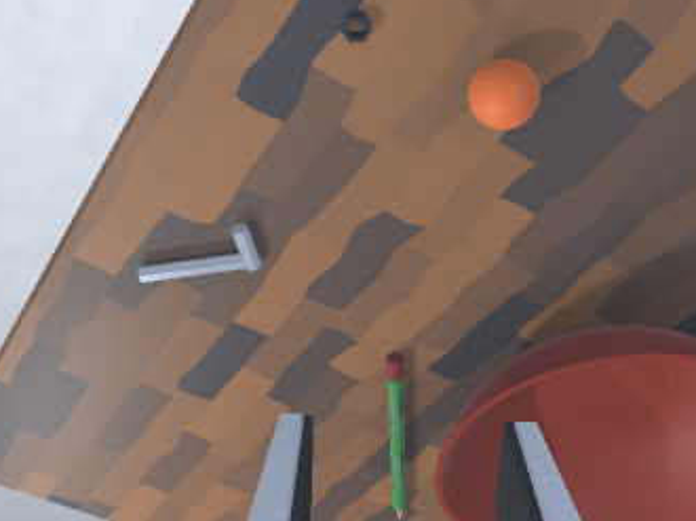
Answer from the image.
Let me know the depth of the point at (150,454).
44.2 centimetres
For this image, determine the depth of the point at (678,441).
39.6 centimetres
Can you tell how far the nut seen at (357,34) is from the camera?
26.3 centimetres
For my depth test, please say which of the ball seen at (505,93) and the hex key seen at (207,264) is the farther object.
The hex key
I'd like to know how much farther the point at (24,108) is than the bowl seen at (635,439) from where the camera is.
82.0 centimetres
How far from the camera would you say the pen seen at (397,431) is?
40.6 centimetres
From where the camera is, is the point at (363,114) the more distant one compared to the point at (254,387)?
No
Quick one: depth of the point at (528,39)?
26.3 centimetres
